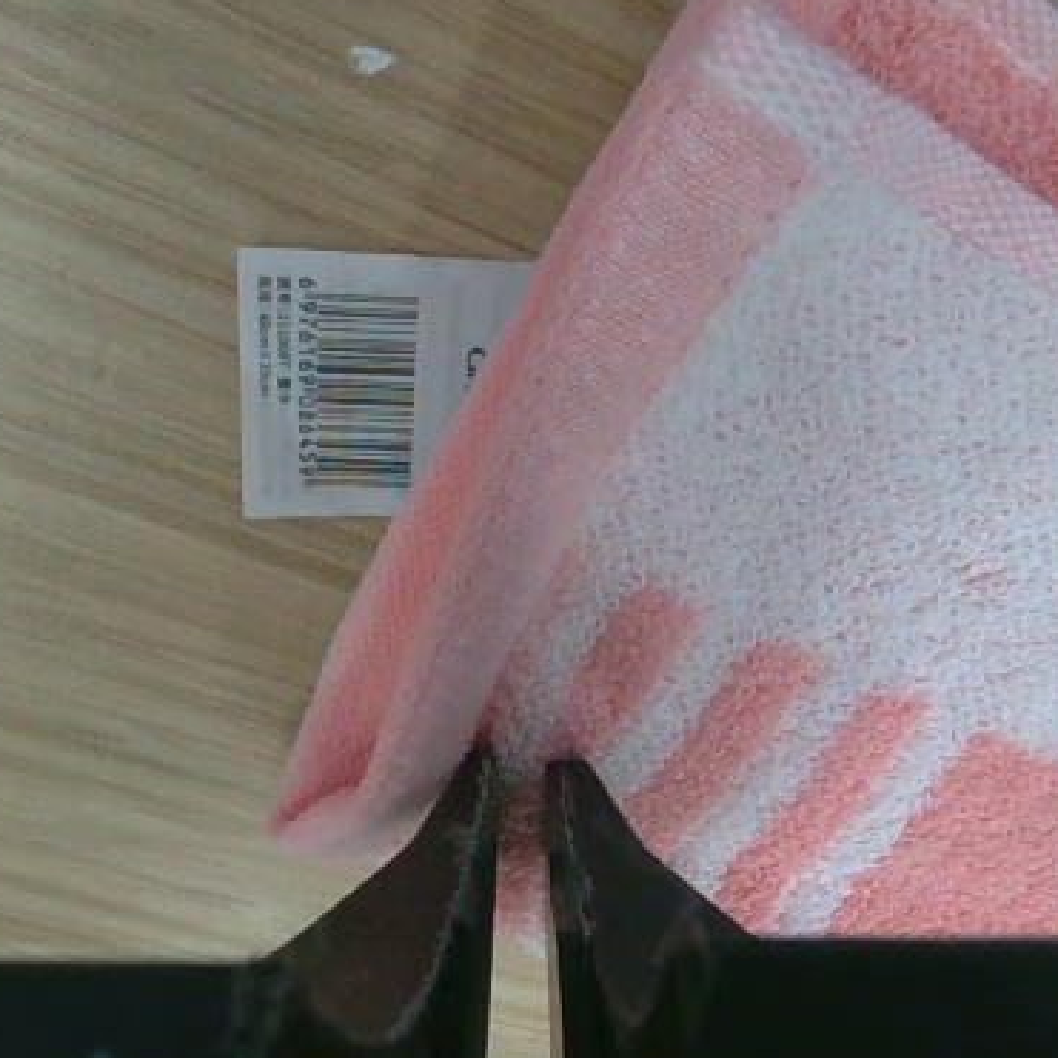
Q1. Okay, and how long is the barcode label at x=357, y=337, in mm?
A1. The estimated length of the barcode label at x=357, y=337 is 21 mm.

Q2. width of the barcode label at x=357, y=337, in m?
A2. The width across the barcode label at x=357, y=337 works out to 0.013 m.

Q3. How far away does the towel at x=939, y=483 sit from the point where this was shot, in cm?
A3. Relative to the camera, the towel at x=939, y=483 sits at a depth of 13.2 cm.

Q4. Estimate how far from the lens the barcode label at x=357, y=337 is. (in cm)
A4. The camera sees the barcode label at x=357, y=337 at a depth of 12.4 cm.

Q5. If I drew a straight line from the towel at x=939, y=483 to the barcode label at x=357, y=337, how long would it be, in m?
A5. The direct distance between the towel at x=939, y=483 and the barcode label at x=357, y=337 works out to 0.070 m.

